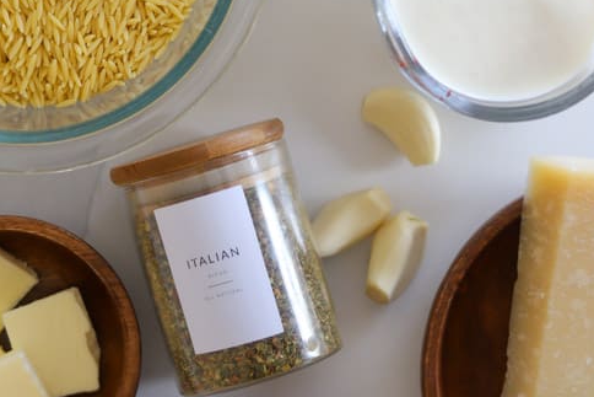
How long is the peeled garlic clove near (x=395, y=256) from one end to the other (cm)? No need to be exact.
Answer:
Best guess, 3 cm.
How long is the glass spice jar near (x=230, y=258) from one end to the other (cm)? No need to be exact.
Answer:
Best guess, 8 cm.
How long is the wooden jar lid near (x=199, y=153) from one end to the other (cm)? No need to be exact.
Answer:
Best guess, 6 cm.
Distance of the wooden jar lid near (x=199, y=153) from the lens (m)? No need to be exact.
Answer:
0.54 m from the camera.
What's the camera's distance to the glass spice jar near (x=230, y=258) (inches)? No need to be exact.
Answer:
The camera is 21 in from the glass spice jar near (x=230, y=258).
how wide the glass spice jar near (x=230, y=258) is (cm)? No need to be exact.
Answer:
Just about 5 cm.
